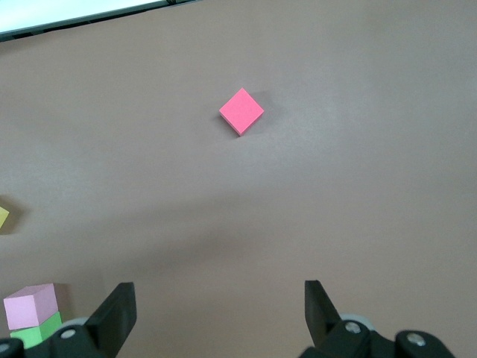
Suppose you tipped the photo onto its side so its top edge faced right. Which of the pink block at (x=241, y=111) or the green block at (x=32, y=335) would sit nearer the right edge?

The pink block

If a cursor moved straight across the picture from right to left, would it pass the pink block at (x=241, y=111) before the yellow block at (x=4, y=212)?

Yes

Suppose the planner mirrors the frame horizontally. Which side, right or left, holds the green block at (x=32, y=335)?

Right

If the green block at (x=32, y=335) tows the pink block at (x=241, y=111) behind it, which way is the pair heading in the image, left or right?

Left

